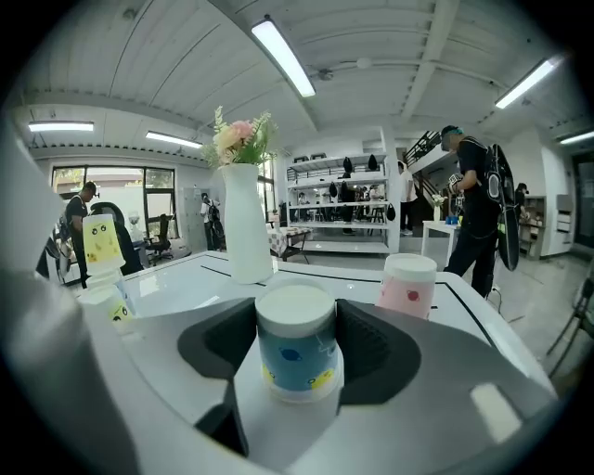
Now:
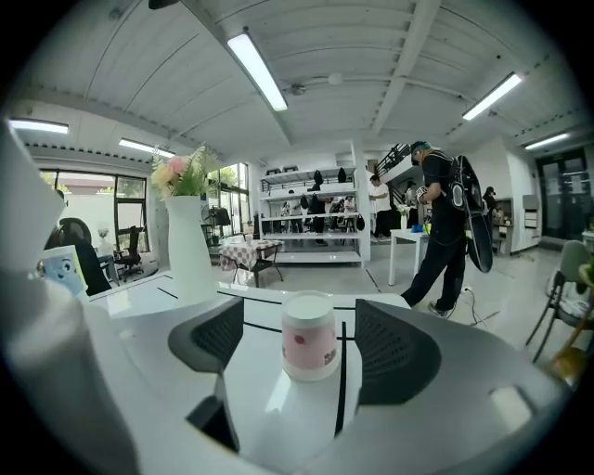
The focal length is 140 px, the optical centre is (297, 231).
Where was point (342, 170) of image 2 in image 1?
[372, 157]
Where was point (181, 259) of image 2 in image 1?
[241, 230]
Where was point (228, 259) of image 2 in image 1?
hidden
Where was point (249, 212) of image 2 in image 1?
[274, 201]
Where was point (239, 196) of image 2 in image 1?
[265, 185]
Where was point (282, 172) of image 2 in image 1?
[310, 159]
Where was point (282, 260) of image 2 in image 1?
[310, 248]
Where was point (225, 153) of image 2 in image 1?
hidden
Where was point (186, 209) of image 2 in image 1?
[248, 179]
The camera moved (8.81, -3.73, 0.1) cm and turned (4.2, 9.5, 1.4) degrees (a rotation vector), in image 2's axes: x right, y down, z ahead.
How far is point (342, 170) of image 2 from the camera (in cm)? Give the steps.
Same point in image 1: (372, 157)
Lens distortion: too large to triangulate
Depth by eye ≈ 229.0 cm
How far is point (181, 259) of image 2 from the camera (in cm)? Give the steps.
Same point in image 1: (241, 230)
Lens distortion: too large to triangulate
Depth by eye ≈ 23.7 cm
